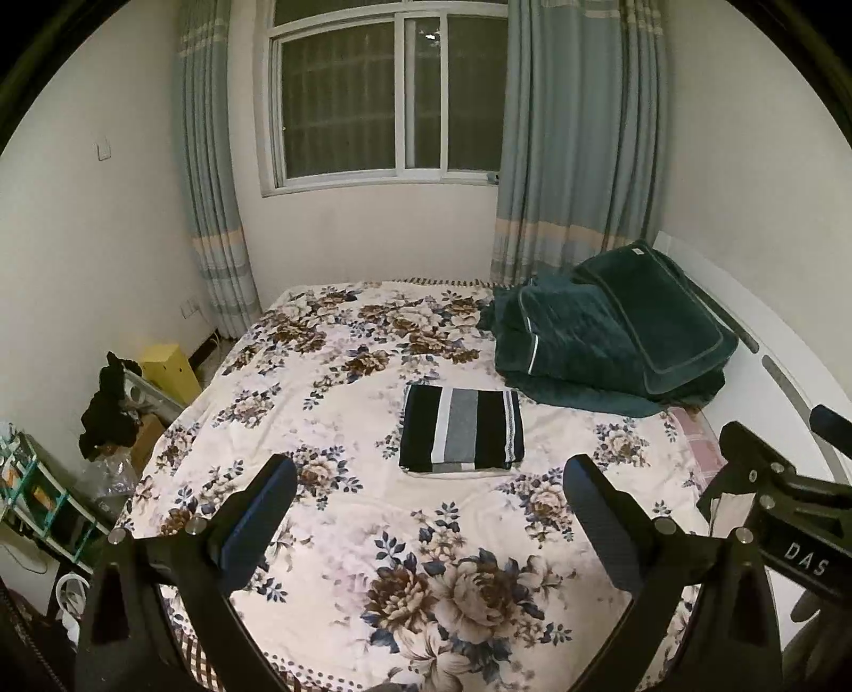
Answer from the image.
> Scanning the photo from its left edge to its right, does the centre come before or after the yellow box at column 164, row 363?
after
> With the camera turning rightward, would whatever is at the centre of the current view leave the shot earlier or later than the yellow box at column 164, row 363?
later
